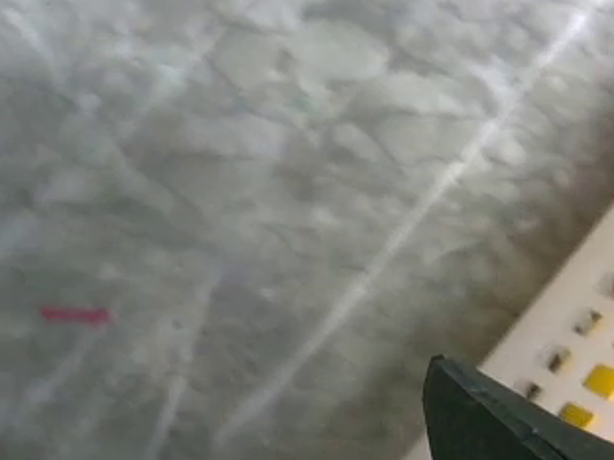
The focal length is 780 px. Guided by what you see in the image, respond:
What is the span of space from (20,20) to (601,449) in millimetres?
121

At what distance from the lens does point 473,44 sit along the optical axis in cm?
20.5

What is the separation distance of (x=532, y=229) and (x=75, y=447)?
146mm

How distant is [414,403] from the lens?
23.4 cm

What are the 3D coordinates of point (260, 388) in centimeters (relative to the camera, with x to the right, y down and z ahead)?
(-1.2, 4.1, 20.0)

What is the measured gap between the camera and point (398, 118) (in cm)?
19.9

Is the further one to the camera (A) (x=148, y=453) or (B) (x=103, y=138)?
(A) (x=148, y=453)

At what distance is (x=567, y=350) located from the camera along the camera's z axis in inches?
8.61

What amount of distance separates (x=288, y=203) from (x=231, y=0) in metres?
0.049

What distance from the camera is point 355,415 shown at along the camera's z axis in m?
0.222

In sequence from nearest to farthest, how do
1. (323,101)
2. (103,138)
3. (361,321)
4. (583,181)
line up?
(103,138)
(323,101)
(361,321)
(583,181)

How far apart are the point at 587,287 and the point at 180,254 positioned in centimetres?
12.0

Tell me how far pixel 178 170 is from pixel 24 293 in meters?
0.042

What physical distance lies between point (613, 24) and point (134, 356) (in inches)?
6.41

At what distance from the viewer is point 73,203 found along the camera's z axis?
0.158 meters

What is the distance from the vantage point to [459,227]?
222mm

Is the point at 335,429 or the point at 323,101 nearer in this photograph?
the point at 323,101

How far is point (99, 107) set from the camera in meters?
0.156

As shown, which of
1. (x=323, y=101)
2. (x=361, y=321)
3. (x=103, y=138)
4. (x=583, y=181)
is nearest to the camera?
(x=103, y=138)

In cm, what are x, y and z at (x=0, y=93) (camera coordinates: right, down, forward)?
(-5.8, -2.6, 14.4)

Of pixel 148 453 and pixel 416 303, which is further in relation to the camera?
pixel 416 303

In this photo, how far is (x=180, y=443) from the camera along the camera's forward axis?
19.1 centimetres

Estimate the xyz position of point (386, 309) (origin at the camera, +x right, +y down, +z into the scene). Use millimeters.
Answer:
(22, 22, 217)
